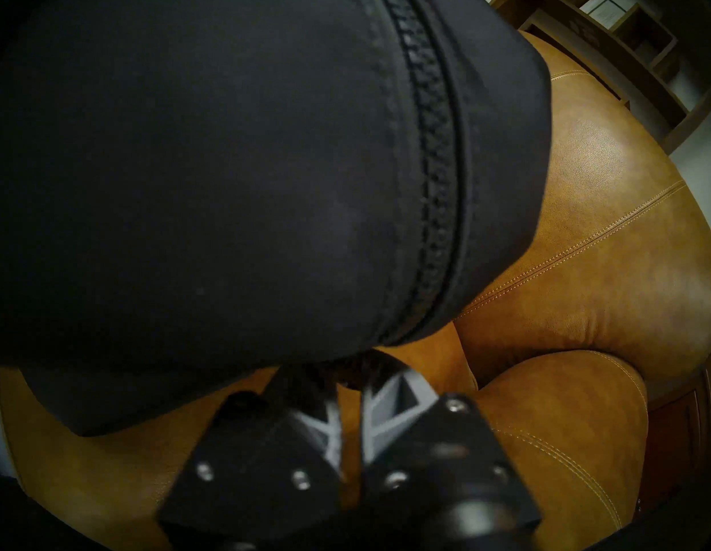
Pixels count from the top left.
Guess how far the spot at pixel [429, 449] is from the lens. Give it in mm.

61 mm.

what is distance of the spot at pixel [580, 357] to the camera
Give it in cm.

35.4 cm.

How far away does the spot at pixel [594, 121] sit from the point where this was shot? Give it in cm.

38.2 cm.

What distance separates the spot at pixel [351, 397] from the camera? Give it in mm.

244 mm.

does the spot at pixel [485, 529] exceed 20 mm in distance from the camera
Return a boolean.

True

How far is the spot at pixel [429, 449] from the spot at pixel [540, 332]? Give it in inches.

16.8 in.

